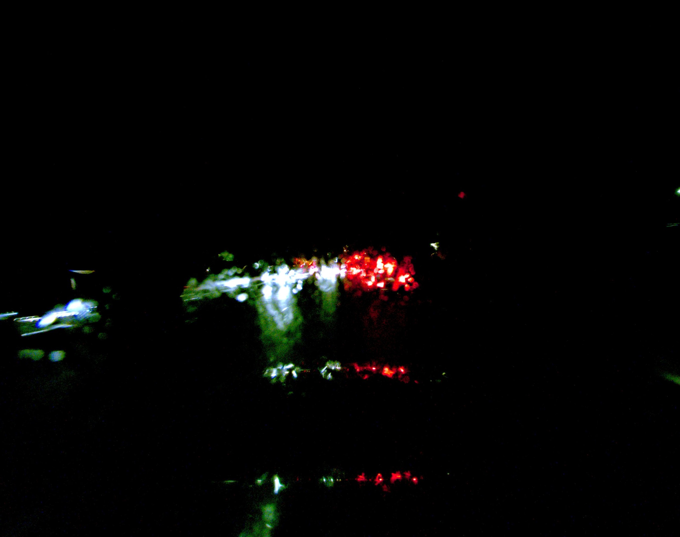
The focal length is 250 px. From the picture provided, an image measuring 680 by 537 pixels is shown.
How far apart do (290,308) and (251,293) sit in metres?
6.99

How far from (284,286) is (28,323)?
18.7 metres

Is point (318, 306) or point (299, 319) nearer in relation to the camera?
point (299, 319)

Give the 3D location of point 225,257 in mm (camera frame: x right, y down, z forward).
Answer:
(-29991, -2343, 64041)

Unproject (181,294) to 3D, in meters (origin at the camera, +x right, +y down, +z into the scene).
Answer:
(-5.48, 0.92, 8.53)

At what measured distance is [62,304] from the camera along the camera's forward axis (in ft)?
17.9

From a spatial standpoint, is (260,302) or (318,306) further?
(260,302)

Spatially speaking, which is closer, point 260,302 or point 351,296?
point 260,302

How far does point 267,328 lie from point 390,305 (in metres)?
5.44

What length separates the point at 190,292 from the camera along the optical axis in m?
9.21

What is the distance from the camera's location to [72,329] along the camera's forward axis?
18.0 ft

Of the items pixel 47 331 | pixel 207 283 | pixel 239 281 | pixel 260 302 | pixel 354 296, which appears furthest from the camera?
pixel 239 281

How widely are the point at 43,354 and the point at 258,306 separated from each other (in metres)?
5.85

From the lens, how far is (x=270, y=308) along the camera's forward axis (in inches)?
390

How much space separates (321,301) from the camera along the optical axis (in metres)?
11.9

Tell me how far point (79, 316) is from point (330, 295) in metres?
10.5

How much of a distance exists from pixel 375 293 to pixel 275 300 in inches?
194

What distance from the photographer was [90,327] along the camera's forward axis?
222 inches

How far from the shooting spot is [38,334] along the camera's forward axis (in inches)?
209

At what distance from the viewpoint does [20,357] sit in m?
5.06

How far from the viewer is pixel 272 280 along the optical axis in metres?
23.7

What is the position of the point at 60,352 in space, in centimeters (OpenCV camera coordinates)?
(-550, 163, 493)

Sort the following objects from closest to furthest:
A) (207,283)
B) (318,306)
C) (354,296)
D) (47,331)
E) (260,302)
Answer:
1. (47,331)
2. (318,306)
3. (260,302)
4. (354,296)
5. (207,283)
